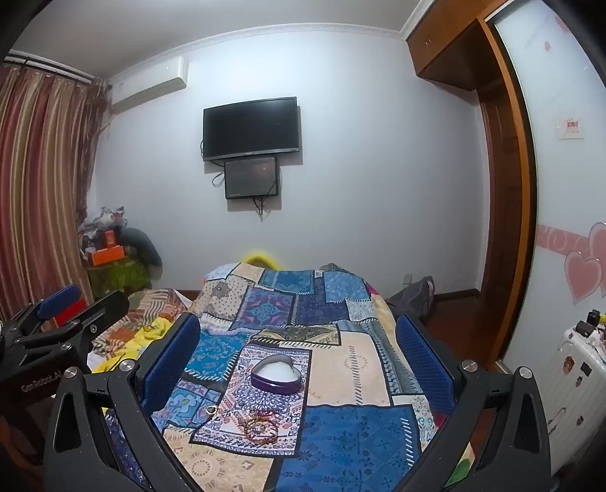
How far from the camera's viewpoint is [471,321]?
145.2 cm

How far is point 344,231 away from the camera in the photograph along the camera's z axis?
68.23 inches

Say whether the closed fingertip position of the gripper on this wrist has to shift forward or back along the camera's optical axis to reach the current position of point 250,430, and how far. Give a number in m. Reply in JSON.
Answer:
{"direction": "forward", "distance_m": 0.167}

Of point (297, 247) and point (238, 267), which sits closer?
point (238, 267)

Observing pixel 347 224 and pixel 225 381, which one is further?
pixel 347 224

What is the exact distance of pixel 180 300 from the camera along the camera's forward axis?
118.5cm

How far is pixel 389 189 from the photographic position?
1.64m

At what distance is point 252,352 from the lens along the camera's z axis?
1.726 feet

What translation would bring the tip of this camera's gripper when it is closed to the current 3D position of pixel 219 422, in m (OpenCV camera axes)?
(-0.133, 0.266, 0.182)

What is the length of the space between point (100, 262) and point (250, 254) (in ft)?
3.96

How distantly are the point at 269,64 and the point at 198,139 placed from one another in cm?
84.9

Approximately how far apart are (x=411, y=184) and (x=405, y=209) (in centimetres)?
20.0

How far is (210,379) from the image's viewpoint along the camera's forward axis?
0.42m

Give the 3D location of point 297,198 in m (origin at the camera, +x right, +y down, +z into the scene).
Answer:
(0.013, -0.381, 1.690)

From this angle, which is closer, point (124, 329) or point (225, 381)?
point (225, 381)

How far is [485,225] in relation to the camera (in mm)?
1625

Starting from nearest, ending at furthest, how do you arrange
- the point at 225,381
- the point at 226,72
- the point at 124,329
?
the point at 225,381 < the point at 124,329 < the point at 226,72

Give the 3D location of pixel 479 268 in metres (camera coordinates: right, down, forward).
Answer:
(1.775, 0.174, 1.736)

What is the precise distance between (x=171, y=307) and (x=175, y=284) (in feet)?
2.72

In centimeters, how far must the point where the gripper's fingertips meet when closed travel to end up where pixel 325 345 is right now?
49.0

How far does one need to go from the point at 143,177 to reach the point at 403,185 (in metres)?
2.18

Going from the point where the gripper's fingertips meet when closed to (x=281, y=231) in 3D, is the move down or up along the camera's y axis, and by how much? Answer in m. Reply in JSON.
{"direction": "up", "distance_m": 0.176}

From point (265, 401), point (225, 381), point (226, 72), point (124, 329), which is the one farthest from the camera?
point (226, 72)

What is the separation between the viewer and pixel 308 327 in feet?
2.29

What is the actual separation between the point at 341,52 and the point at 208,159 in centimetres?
141.7

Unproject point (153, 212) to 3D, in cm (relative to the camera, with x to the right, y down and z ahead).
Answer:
(-123.2, -32.9, 174.3)

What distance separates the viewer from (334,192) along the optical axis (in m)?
1.67
